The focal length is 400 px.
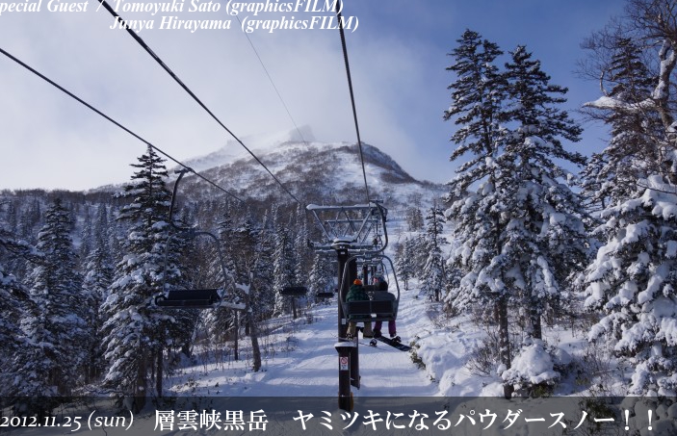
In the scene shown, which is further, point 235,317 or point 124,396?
point 235,317

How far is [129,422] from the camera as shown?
16.9 meters

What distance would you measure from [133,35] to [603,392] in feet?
46.5

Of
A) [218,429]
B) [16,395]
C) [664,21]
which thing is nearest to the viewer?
[664,21]

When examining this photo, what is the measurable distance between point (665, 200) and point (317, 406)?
13.5 meters

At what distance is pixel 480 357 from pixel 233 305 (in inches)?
500

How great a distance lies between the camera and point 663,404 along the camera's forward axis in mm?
9237

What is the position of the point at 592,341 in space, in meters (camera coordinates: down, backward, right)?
(3.30, -10.83, 6.80)

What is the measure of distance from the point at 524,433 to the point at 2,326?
19.5 metres

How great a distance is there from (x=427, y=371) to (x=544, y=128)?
1266 centimetres

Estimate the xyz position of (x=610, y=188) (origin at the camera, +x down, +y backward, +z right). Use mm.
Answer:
(-1553, -21107, 14151)

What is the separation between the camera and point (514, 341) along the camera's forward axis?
19361 mm

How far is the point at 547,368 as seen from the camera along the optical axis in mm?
13059

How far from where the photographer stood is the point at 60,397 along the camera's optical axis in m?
22.5

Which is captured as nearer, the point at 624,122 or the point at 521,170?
the point at 624,122

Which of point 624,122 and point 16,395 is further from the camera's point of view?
point 16,395

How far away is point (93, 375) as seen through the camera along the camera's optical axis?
41.4m

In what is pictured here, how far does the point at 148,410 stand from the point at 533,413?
16.2m

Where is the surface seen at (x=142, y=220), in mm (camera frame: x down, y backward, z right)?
(150, -20338, -9967)

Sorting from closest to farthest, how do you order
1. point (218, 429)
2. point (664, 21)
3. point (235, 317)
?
1. point (664, 21)
2. point (218, 429)
3. point (235, 317)

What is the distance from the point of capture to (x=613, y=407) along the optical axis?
423 inches

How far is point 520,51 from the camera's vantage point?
18.7 meters

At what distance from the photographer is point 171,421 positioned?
50.6ft
